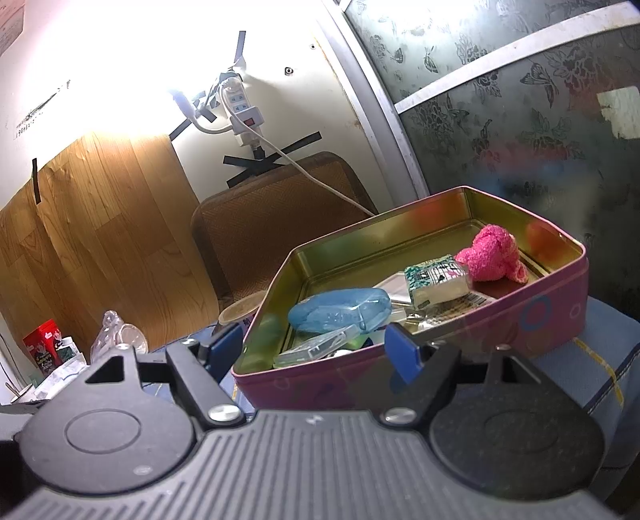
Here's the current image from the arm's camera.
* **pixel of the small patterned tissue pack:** x=436, y=280
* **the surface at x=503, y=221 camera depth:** 315 millimetres.
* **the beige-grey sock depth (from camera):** Not in the image.
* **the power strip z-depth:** 532 millimetres.
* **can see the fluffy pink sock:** Yes.
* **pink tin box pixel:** x=500, y=332
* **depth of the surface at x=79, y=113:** 506 millimetres.
